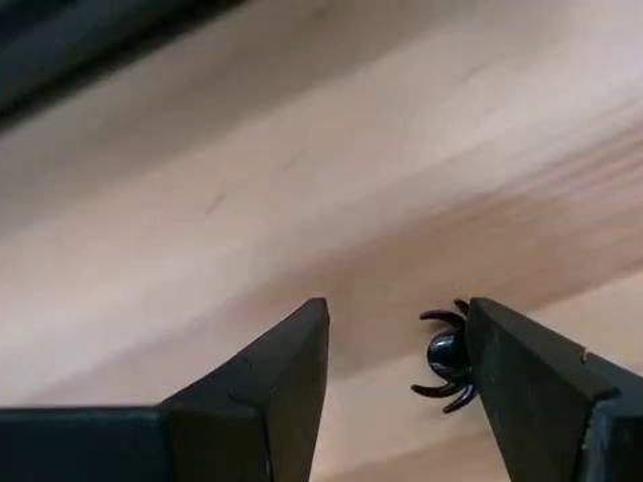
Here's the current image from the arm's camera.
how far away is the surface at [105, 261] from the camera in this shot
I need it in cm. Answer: 12.3
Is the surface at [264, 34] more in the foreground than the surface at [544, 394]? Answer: no
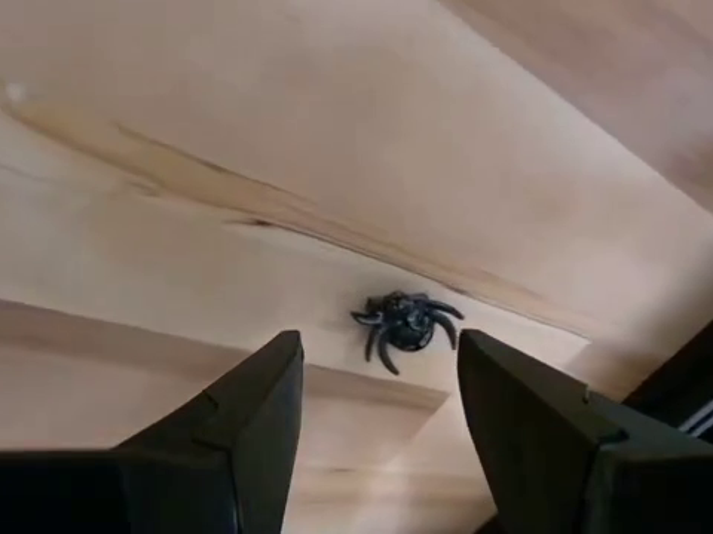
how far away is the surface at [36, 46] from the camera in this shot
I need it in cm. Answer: 7.0
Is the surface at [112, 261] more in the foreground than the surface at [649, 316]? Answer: yes
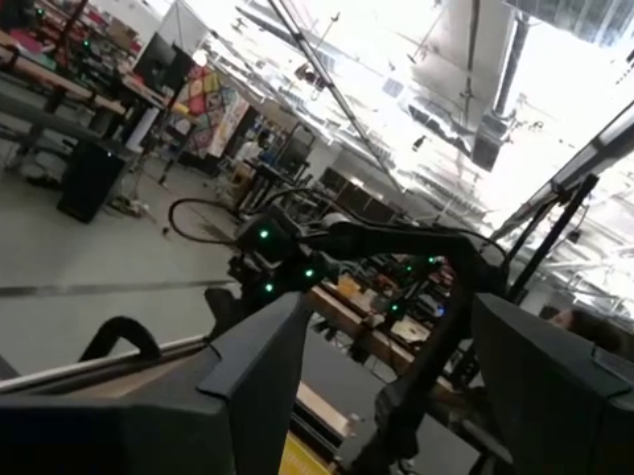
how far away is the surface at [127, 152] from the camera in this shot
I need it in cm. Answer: 363.3
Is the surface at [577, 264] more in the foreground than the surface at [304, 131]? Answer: yes
